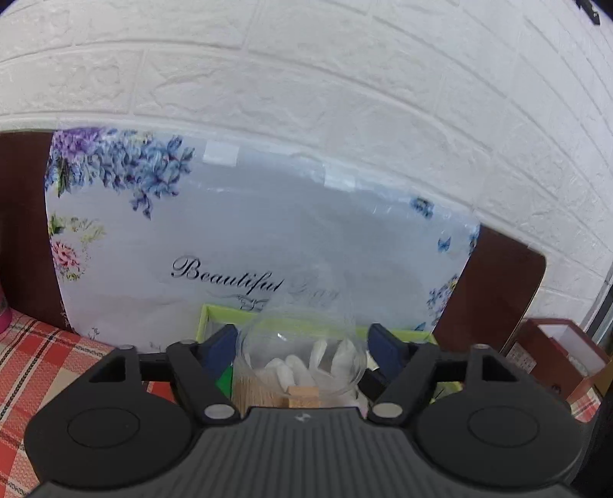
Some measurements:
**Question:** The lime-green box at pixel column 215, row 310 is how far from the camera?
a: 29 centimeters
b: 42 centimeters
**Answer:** a: 29 centimeters

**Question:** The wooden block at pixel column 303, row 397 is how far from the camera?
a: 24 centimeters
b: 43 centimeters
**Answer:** a: 24 centimeters

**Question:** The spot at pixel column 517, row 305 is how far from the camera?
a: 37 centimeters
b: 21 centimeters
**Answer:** a: 37 centimeters

